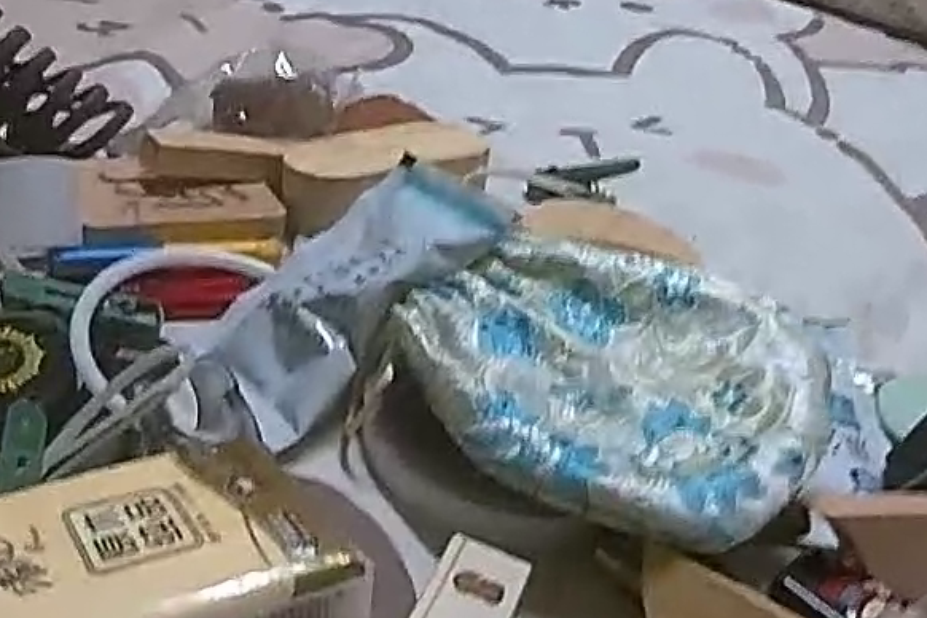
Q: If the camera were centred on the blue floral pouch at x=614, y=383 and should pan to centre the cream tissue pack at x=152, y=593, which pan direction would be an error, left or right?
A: right
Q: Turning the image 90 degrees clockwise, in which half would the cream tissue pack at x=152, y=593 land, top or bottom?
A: top
